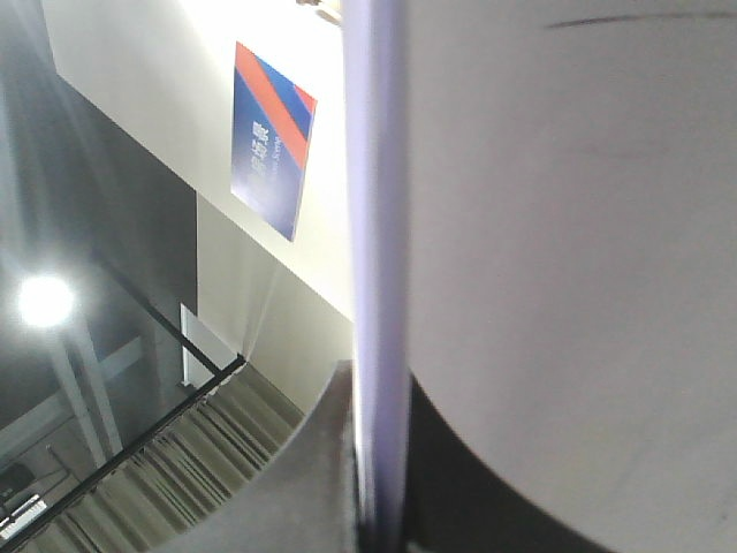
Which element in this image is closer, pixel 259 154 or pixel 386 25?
pixel 386 25

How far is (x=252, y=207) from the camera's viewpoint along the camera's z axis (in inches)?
73.76

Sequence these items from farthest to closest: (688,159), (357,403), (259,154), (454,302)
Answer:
(259,154) > (454,302) > (688,159) > (357,403)

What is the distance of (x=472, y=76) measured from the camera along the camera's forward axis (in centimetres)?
27.8

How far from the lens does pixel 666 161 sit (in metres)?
0.26

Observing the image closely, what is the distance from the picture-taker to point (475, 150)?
0.29 m

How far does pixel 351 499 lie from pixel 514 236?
0.25 meters

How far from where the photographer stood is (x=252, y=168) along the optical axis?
1755mm

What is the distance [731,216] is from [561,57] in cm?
10.5

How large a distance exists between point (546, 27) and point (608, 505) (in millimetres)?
288

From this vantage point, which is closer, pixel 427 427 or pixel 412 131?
pixel 427 427

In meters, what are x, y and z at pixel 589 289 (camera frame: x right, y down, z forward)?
(0.117, 0.017, 0.301)

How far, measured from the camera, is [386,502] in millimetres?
91

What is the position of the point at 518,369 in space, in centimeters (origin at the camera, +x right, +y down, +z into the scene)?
(8.7, 6.5, 32.7)

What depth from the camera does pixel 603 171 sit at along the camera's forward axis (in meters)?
0.28

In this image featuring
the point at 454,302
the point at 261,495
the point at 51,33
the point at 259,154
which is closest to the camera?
the point at 261,495

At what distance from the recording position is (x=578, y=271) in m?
0.30

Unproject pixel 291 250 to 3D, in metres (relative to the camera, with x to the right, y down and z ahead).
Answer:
(-0.244, -0.020, 1.861)

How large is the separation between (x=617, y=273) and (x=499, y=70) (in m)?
0.12

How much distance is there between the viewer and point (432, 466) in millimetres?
78

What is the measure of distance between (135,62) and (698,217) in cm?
194.2

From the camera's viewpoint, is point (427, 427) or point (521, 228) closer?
point (427, 427)

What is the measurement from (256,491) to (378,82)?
0.176 ft
